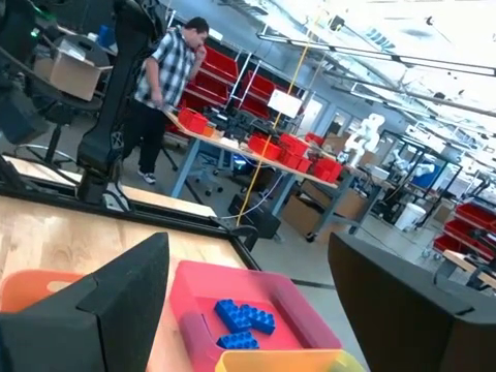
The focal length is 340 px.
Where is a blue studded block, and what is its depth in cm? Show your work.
Location: (261, 319)
Endpoints: (242, 313), (275, 326)
Apparent size = √((275 - 242)² + (326 - 313)²) = 35 px
Real size ≈ 6.4 cm
Depth = focal length × real size / apparent size = 340 × 6.4 / 35 = 62.2 cm
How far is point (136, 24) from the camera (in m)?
0.563
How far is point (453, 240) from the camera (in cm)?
422.1
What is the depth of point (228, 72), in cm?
463.7
